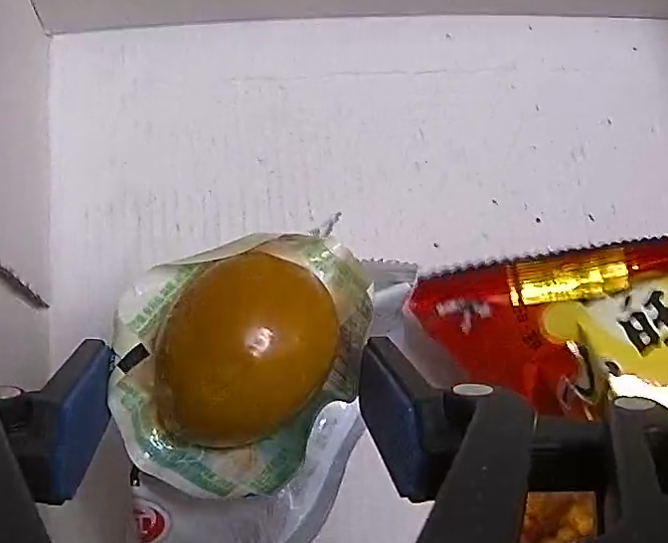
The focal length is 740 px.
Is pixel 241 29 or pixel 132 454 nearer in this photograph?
pixel 132 454

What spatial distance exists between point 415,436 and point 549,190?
0.543ft

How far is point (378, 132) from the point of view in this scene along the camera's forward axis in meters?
0.248

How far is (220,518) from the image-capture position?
0.175 metres

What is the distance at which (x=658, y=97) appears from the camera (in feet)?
0.879

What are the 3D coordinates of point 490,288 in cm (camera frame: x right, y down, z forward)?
(4.3, 0.5, 20.0)

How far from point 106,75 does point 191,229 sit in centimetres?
6.2

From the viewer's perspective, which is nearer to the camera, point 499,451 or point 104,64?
point 499,451

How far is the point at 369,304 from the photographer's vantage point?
171 mm

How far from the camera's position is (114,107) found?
0.237 meters

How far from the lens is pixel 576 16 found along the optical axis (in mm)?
269

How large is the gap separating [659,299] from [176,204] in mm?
150

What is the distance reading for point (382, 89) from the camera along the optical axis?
25.2 cm

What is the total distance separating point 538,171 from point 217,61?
0.118m

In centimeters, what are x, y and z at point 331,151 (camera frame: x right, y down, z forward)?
(-0.1, -3.9, 24.5)

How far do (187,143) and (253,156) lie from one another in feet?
0.073

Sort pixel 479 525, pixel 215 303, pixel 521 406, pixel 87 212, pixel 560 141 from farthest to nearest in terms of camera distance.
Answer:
pixel 560 141
pixel 87 212
pixel 215 303
pixel 521 406
pixel 479 525

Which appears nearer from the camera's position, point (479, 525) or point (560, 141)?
point (479, 525)

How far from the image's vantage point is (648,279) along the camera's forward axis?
0.196m

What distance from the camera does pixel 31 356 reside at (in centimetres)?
19.7

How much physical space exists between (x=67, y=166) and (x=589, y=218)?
18.0cm

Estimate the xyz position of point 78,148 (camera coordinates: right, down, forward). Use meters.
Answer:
(-0.084, -0.040, 0.233)

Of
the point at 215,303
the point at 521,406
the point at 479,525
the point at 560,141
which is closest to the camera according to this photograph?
the point at 479,525
